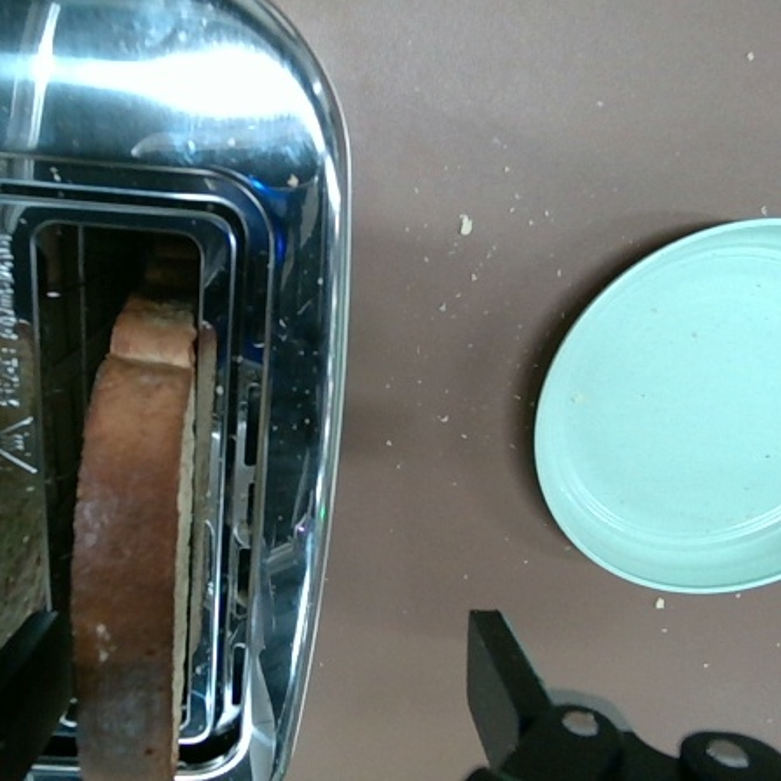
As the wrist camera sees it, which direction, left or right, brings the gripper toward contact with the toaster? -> Left
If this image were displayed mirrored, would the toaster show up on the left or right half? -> Right
